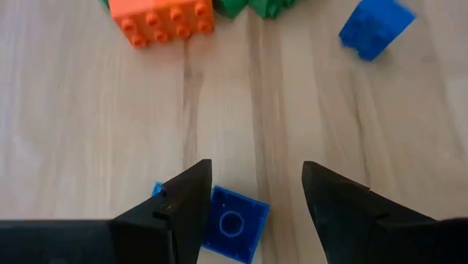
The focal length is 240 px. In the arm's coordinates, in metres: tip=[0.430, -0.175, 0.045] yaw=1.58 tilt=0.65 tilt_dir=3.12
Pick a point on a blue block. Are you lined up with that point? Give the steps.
Blue block: at (234, 234)
Spot straight below the gripper: (250, 184)
Error right in the picture ~ -0.010 m
Error up in the picture ~ -0.027 m
Picture right, in the arm's axes = (cos(yaw), sin(yaw)) = (cos(1.58), sin(1.58)) = (-0.009, 1.000)
Picture up, in the arm's axes = (-sin(yaw), cos(yaw)) = (-1.000, -0.009)
Move = error right * picture right + error up * picture up = -0.010 * (-0.009, 1.000) + (-0.027) * (-1.000, -0.009) = (0.027, -0.010) m
Target = tip + move = (0.430, -0.175) + (0.027, -0.010) = (0.457, -0.185) m
Distance to move = sqrt(0.027**2 + (-0.010)**2) = 0.029 m
Lined up (within 0.02 m)? 0.029 >= 0.02, so no
